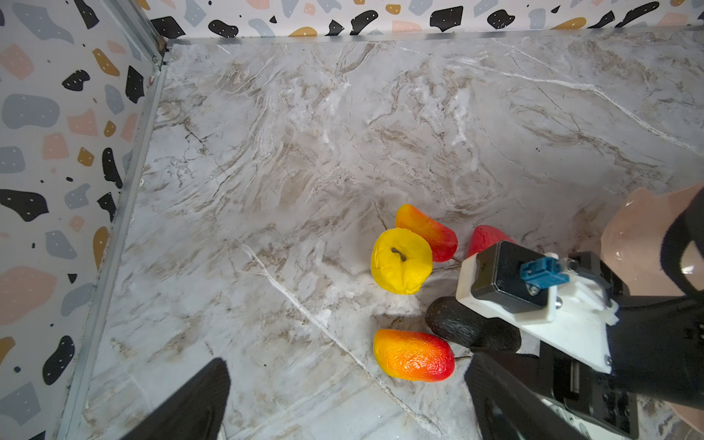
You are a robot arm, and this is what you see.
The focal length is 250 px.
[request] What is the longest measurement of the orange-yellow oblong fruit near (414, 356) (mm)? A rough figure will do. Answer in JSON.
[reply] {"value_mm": 80}
